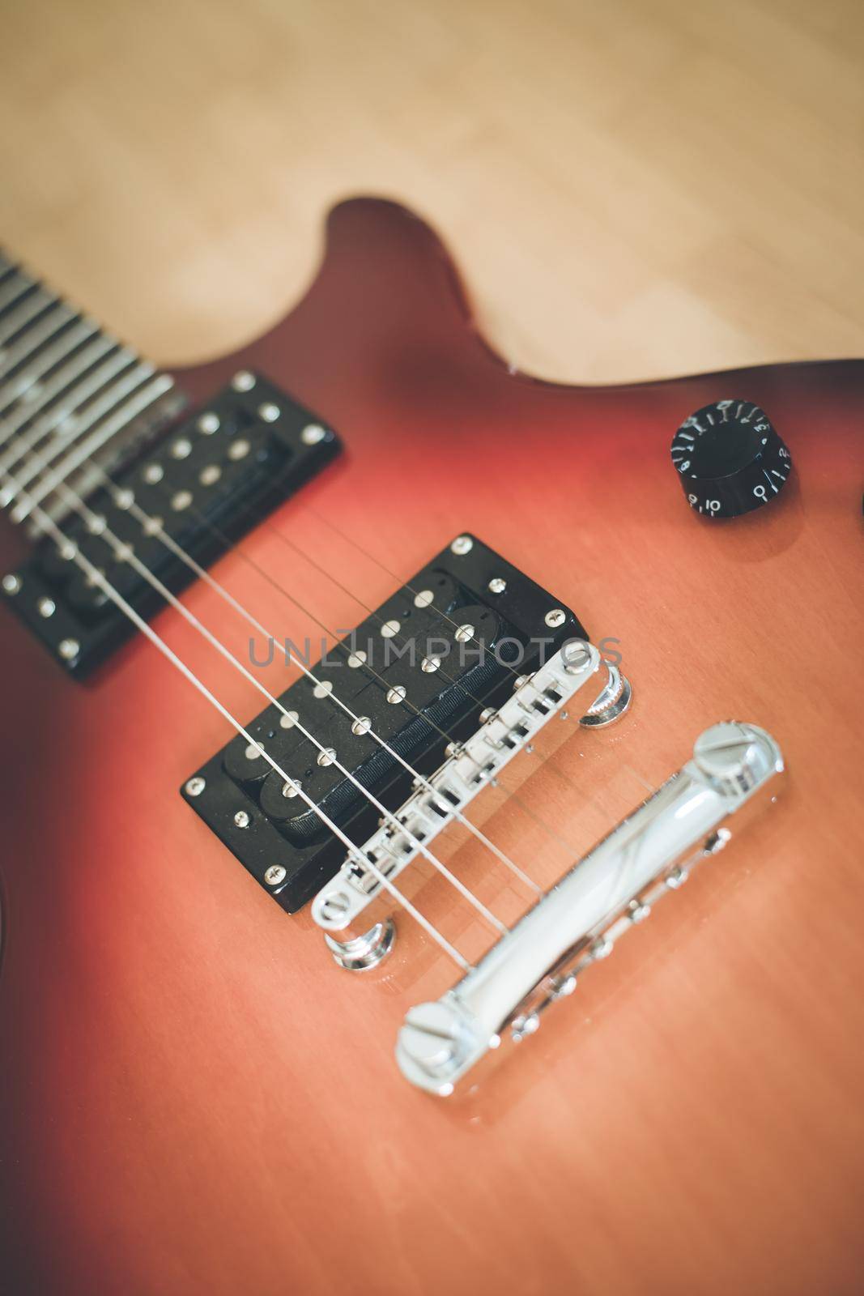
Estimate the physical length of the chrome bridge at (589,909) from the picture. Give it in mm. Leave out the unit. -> 93
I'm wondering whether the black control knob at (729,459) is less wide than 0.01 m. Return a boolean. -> false
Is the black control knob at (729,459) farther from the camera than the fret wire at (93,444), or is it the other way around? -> fret wire
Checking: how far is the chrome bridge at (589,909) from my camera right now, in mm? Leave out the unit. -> 293
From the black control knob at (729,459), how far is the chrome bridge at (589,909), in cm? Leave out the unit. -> 10.2
